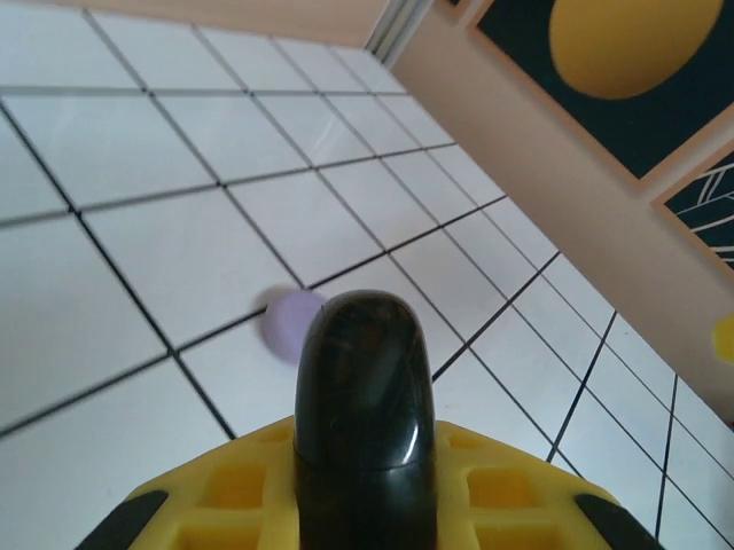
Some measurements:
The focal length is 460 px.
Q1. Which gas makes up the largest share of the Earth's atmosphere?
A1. Nitrogen

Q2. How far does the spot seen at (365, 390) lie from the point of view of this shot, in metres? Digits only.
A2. 0.061

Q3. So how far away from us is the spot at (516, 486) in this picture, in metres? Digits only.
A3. 0.068

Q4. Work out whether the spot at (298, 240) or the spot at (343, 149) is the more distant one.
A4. spot at (343, 149)

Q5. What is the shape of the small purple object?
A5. Rounded, like a disc or ball

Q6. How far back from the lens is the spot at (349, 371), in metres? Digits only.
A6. 0.062

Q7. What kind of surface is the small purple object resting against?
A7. It is resting against a white tiled surface.

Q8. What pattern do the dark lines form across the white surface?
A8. The dark lines form a grid pattern.

